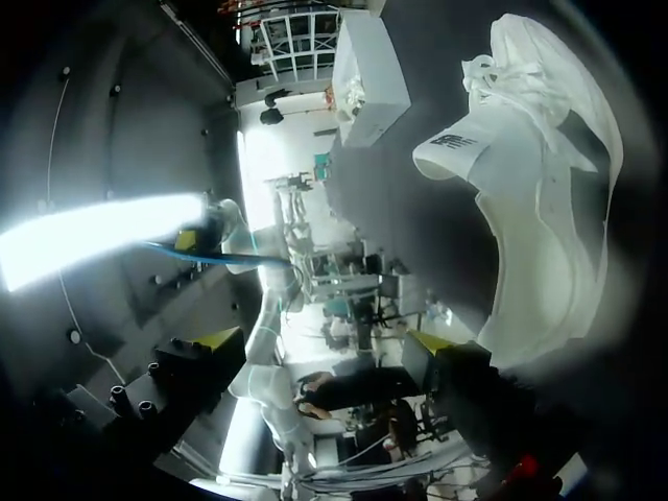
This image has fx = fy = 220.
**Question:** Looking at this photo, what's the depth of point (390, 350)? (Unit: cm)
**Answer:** 354.5 centimeters

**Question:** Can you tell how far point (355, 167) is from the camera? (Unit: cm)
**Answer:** 103.8 centimeters

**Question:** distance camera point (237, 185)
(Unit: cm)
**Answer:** 419.1 centimeters

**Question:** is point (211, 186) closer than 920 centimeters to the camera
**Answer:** yes

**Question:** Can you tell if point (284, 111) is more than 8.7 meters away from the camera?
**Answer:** no

